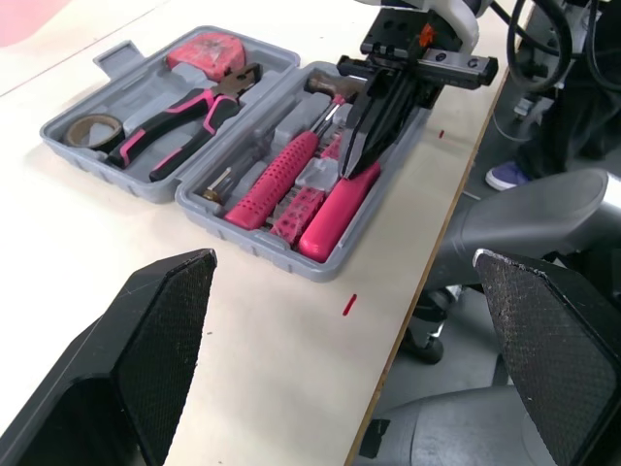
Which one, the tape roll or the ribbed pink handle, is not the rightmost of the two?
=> the tape roll
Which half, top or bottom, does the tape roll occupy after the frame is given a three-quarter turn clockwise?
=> bottom
